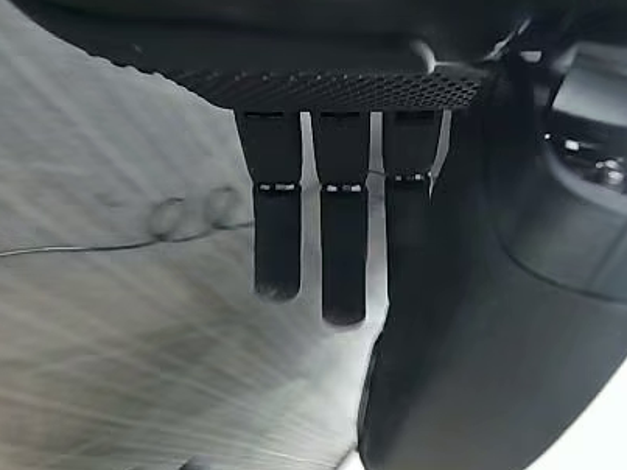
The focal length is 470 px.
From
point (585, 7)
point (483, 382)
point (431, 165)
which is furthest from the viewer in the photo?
point (431, 165)

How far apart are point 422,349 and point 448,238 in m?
0.020

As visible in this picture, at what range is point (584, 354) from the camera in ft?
0.193

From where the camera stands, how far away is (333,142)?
137 mm

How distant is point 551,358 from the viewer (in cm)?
6.1

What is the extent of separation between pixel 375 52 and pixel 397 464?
2.91 inches

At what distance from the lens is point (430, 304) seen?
70 millimetres

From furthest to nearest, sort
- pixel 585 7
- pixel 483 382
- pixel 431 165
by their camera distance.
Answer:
pixel 431 165 > pixel 483 382 > pixel 585 7

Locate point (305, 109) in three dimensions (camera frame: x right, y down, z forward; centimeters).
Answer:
(-0.2, -2.6, 9.6)

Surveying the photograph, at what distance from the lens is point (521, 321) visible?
2.33 inches

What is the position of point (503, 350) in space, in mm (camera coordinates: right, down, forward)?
(26, 16, 63)

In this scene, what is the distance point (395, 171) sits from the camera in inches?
5.46

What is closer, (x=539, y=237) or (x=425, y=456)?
(x=539, y=237)

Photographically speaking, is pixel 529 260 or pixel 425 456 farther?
pixel 425 456

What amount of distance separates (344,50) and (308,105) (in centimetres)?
3.5

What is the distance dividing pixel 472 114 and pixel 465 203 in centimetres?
1.2

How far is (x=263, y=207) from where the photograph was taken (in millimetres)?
154

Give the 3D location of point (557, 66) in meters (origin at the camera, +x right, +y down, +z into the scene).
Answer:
(0.027, -0.018, 0.047)

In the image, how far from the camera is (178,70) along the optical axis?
0.067m

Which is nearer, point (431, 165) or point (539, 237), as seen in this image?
point (539, 237)

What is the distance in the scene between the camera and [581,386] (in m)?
0.063

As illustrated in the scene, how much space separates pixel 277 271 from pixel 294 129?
0.178 feet

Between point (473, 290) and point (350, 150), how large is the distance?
0.291ft
